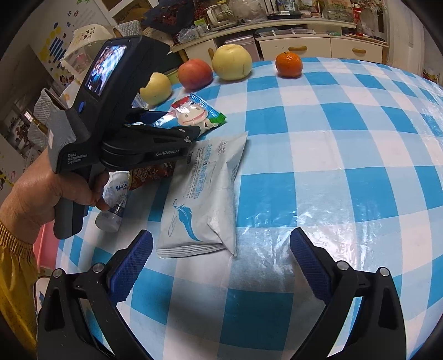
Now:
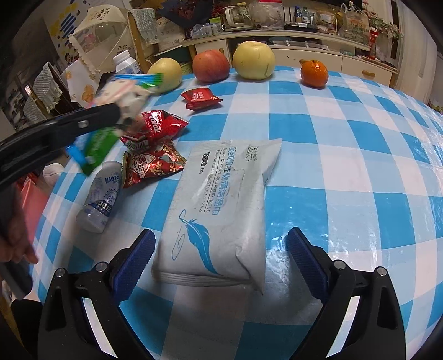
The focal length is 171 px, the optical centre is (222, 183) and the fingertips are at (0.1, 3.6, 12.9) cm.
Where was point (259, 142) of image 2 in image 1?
[231, 137]
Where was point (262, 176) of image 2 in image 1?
[227, 164]
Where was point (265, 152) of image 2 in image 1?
[232, 144]
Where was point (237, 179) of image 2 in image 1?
[211, 170]
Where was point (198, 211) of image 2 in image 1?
[185, 198]
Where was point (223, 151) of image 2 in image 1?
[202, 149]
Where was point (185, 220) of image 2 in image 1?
[177, 206]
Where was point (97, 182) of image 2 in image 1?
[109, 191]
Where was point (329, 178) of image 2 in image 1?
[299, 161]
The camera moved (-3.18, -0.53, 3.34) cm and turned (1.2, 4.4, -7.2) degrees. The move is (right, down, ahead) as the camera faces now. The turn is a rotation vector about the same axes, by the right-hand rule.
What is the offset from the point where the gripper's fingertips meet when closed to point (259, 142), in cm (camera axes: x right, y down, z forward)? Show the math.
Same point in image 1: (231, 137)
Lens distortion: small
Corrected for the turn = (231, 137) rotated by (-1.2, -4.4, 7.2) degrees = (223, 142)
Parallax in x = 223 - 259 = -36 px
Pixels from centre = 223 - 222 = 1 px
Depth = (focal length × move right - pixels from centre × move ahead) / parallax = (171 × (-3.18) - 1 × 3.34) / (-36) = (-543.78 - 3.34) / (-36) = -547.12 / (-36) = 15.2 cm
Right of the camera ≈ 3.4 cm
Down from the camera ≈ -3.8 cm
From the fingertips = (right, down, depth) - fingertips = (3.4, -3.8, 15.2) - (0.1, 3.6, 12.9) = (3.3, -7.4, 2.3) cm
Between the fingers? no
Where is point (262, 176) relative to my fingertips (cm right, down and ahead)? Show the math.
Same point in image 1: (227, 164)
Lens distortion: small
Corrected for the turn = (227, 164) rotated by (-1.2, -4.4, 7.2) degrees = (216, 168)
Parallax in x = 216 - 262 = -46 px
Pixels from centre = 216 - 222 = -6 px
Depth = (focal length × move right - pixels from centre × move ahead) / parallax = (171 × (-3.18) - (-6) × 3.34) / (-46) = (-543.78 - (-20.04)) / (-46) = -523.74 / (-46) = 11.4 cm
Right of the camera = (x - centre x) × depth / focal length = (262 - 222) × 11.4 / 171 = 2.7 cm
Down from the camera = (y - centre y) × depth / focal length = (176 - 183) × 11.4 / 171 = -0.5 cm
From the fingertips = (right, down, depth) - fingertips = (2.7, -0.5, 11.4) - (0.1, 3.6, 12.9) = (2.6, -4.1, -1.5) cm
Between the fingers? no
